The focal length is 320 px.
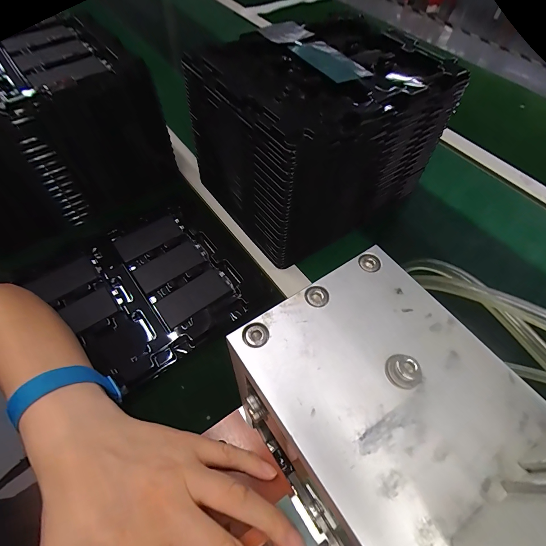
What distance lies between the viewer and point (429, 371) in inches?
4.52

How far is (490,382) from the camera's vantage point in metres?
0.114

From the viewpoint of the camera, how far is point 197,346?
360mm

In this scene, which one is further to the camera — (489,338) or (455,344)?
(489,338)

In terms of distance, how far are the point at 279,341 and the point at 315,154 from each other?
0.232 m

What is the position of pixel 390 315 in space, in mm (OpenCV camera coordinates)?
(47, 17, 127)

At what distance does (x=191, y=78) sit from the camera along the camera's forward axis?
15.15 inches

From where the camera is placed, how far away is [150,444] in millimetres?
199

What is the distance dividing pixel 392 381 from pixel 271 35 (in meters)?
0.457

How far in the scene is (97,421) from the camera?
0.676 feet

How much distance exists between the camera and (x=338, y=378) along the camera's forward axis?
0.113 meters

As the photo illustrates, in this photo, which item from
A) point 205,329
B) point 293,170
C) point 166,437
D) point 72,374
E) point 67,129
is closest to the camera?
point 166,437

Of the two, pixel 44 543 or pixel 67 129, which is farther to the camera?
pixel 67 129

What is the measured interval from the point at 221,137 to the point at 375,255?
37.1 cm

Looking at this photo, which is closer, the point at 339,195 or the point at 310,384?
the point at 310,384

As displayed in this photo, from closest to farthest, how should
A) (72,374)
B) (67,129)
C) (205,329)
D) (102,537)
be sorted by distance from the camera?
(102,537) < (72,374) < (205,329) < (67,129)

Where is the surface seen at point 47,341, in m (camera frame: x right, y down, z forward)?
(-0.209, 0.063, 0.298)

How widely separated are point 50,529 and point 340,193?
0.376 m

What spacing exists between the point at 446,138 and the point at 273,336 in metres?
0.527

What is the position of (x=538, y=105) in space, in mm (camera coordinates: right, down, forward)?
(546, -345, 660)

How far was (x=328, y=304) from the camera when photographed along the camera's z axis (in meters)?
0.129

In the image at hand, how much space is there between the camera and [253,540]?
0.184 m

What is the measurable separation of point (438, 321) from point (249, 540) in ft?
0.546
